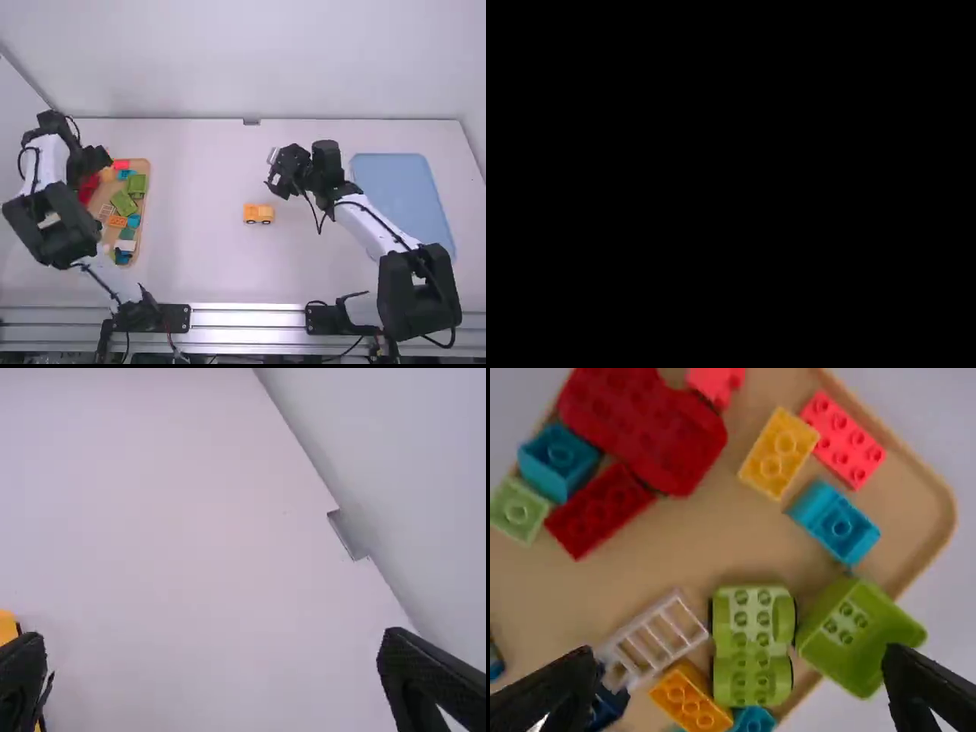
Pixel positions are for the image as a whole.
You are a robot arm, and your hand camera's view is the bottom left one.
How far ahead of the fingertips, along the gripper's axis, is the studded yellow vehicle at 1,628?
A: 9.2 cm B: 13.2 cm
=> A
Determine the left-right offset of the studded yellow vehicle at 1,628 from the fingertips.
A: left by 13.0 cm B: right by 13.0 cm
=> A
